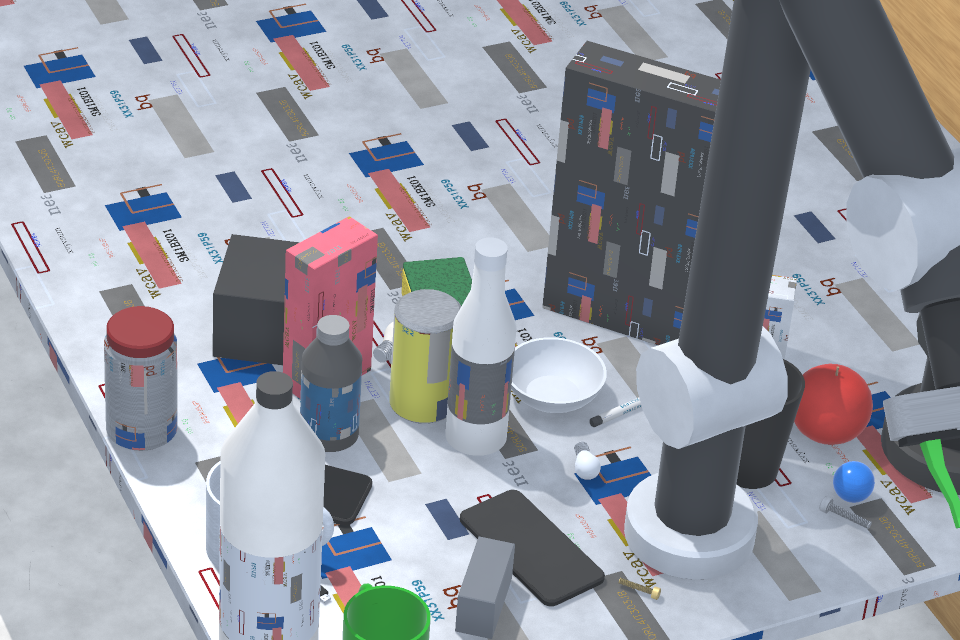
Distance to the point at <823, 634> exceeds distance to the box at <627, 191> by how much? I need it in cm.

67

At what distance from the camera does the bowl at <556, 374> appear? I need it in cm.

288

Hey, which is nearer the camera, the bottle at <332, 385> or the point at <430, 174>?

bottle at <332, 385>

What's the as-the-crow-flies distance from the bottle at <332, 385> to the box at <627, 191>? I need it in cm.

36

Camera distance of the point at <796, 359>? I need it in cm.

293

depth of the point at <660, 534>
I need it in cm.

266

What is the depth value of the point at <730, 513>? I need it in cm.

268

